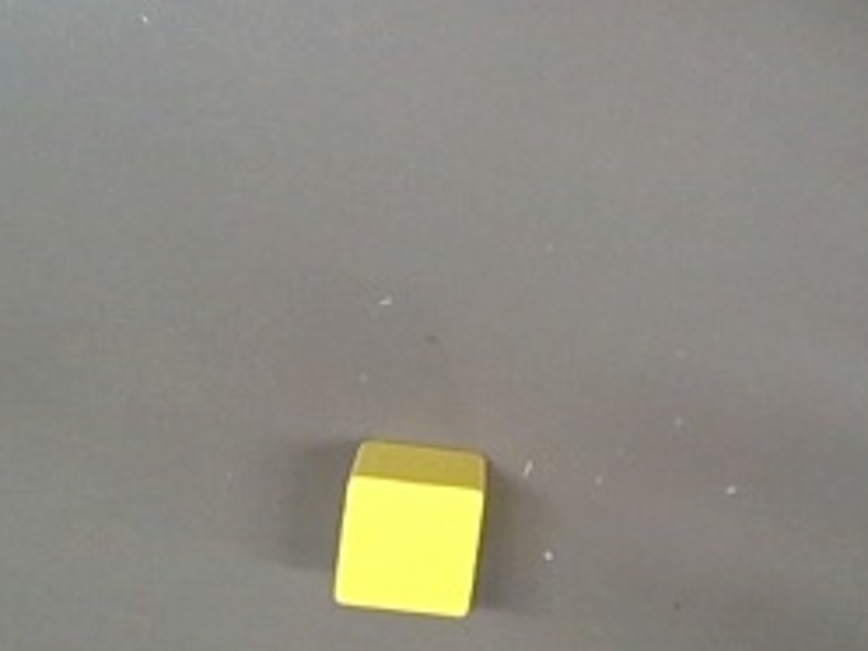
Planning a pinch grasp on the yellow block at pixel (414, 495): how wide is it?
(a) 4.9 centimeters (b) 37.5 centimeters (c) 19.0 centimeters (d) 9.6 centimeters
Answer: (a) 4.9 centimeters
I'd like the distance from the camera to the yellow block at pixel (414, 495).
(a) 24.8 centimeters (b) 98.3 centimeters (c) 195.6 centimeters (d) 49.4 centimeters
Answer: (d) 49.4 centimeters
